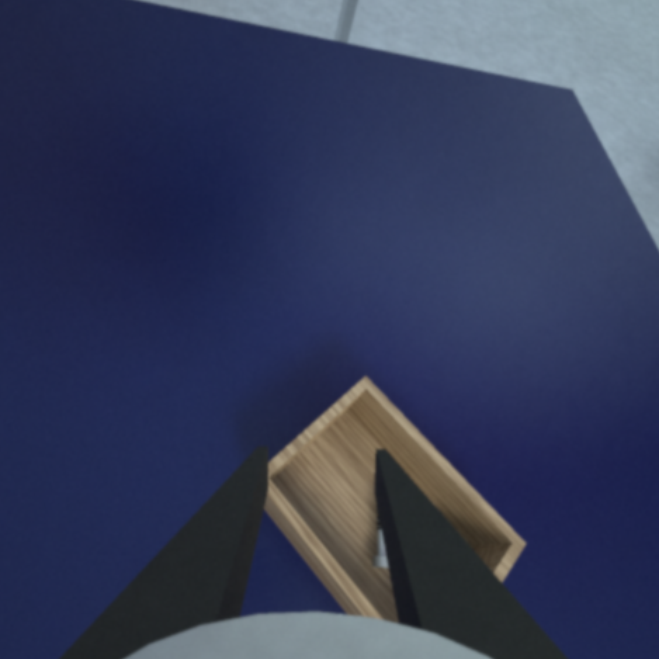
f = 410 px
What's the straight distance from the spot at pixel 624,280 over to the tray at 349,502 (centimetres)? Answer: 34.0 centimetres or so.
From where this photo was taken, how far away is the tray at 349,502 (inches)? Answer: Roughly 9.7 inches.
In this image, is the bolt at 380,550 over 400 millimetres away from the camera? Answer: no
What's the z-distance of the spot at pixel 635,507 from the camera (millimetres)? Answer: I'd say 291 millimetres.
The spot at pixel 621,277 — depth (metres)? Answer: It's roughly 0.400 metres from the lens.
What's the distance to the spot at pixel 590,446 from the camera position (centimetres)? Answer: 30.5 centimetres or so.
